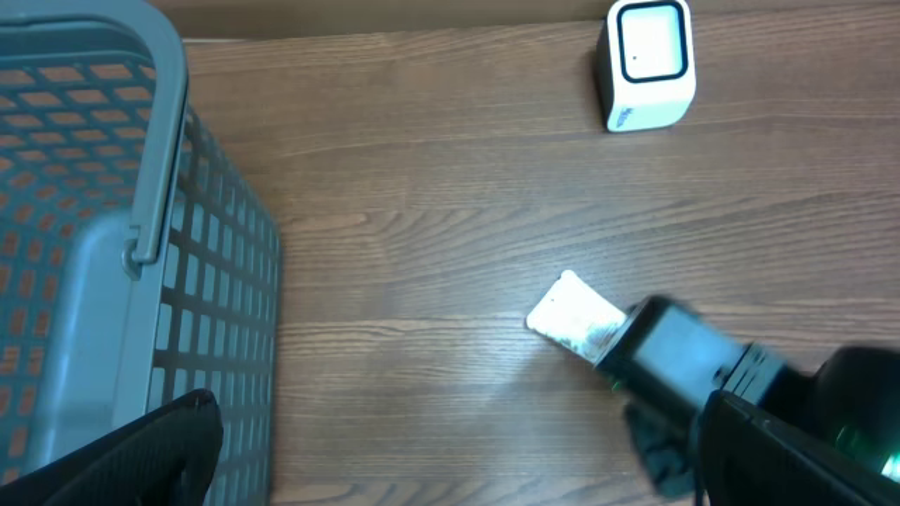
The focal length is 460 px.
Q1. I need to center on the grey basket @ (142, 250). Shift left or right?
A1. left

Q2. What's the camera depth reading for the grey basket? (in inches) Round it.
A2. ~9 inches

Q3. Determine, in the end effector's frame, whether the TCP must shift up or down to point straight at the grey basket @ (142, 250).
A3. down

